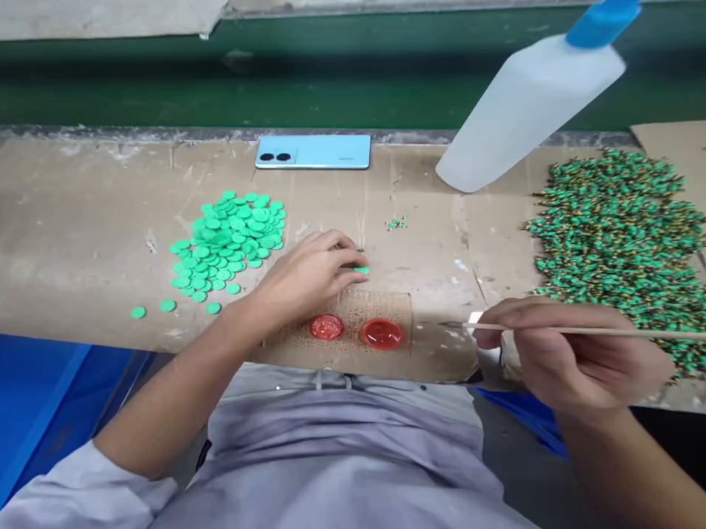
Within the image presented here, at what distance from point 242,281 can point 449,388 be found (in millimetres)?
355

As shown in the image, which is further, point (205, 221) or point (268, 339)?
point (205, 221)

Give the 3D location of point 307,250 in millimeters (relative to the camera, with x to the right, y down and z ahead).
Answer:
(-44, -17, 212)

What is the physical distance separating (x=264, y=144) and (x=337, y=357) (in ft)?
1.284

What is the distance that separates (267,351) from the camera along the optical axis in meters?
0.245

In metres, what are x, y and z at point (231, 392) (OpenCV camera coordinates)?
(-0.194, 0.271, 0.341)

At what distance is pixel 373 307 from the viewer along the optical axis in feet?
0.872

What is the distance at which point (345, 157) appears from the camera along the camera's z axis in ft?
1.064

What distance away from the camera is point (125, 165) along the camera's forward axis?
0.314m

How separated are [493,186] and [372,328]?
291 mm

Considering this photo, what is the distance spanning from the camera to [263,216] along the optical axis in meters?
0.287

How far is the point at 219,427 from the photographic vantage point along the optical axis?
31.0cm

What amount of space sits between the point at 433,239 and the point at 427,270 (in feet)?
0.172

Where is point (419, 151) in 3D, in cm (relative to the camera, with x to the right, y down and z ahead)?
(9.2, -21.1, 34.4)

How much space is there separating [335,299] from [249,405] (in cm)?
25.8

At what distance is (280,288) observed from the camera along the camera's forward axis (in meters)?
0.196

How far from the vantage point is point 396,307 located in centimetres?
26.7

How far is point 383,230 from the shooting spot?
30.1cm

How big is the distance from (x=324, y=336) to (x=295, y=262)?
10.0 cm
